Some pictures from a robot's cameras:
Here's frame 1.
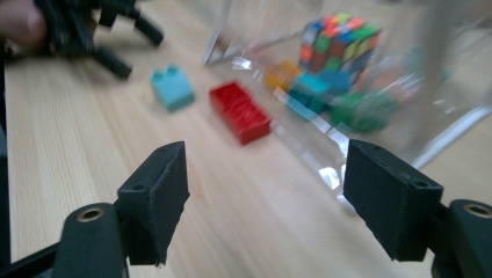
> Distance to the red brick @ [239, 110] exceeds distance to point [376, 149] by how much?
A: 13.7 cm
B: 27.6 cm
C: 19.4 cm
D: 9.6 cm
A
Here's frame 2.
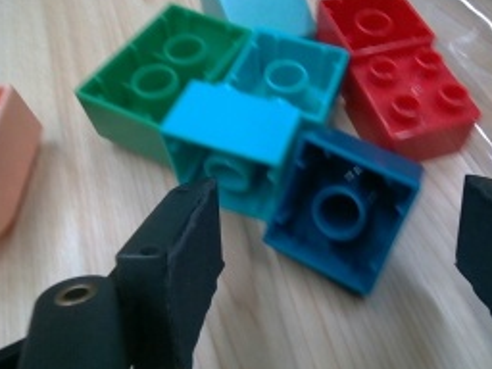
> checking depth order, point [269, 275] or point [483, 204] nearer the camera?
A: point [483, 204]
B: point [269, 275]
A
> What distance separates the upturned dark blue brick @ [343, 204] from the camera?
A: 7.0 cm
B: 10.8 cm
B
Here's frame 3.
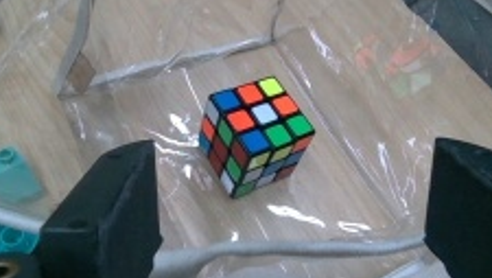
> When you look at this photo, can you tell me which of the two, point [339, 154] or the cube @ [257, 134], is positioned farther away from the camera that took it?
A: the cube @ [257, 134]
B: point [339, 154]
B
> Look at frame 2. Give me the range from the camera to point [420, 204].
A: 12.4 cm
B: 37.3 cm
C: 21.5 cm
A
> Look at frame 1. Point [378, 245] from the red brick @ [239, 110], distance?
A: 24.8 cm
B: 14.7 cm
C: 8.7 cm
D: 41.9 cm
B
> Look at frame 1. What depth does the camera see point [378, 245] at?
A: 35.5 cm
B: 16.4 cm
B
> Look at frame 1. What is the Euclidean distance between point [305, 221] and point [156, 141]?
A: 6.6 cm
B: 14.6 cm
B
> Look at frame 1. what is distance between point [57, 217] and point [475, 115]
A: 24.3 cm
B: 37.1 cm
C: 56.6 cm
B
